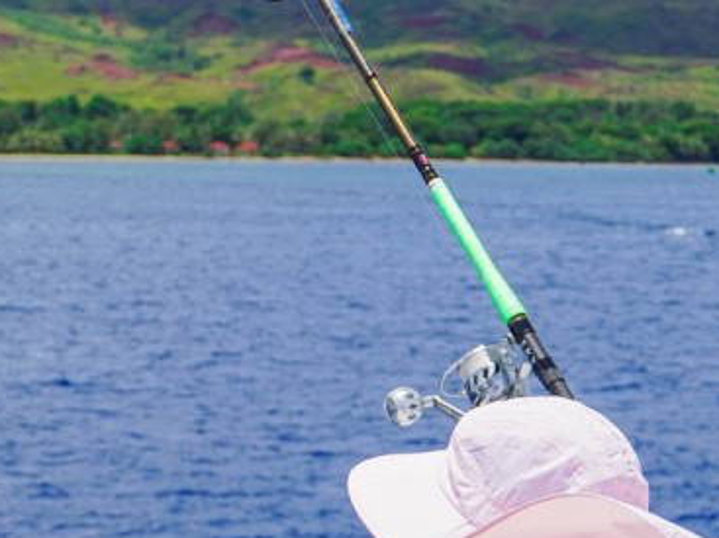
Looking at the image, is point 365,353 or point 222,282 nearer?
point 365,353

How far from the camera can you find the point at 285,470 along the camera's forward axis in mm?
25232

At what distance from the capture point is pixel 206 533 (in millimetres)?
21004

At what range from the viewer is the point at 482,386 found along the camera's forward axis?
370cm

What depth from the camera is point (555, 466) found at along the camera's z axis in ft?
7.18

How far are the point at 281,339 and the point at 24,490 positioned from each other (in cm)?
1855

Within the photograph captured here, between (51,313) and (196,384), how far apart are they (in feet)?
44.9

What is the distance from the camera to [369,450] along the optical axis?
88.7 feet

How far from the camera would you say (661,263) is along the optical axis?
66868mm

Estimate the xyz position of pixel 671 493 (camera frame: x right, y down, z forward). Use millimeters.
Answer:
(4130, 3011, 24231)

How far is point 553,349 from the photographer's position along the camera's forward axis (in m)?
38.2

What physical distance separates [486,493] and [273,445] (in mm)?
25374

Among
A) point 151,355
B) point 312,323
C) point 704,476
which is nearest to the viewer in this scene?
point 704,476

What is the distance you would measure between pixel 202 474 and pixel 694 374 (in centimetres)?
1518

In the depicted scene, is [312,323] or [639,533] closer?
[639,533]

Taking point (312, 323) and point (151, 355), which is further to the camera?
point (312, 323)

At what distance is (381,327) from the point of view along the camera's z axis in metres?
45.2

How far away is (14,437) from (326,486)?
6.25m

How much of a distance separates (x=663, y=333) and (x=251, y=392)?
14637 millimetres

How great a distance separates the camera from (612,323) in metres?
46.2

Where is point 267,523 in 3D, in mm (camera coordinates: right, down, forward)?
(-1117, 3096, 21607)

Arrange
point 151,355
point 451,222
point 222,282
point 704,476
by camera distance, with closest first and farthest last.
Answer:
point 451,222, point 704,476, point 151,355, point 222,282

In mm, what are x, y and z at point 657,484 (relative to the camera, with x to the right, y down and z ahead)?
(4015, 2929, 24630)
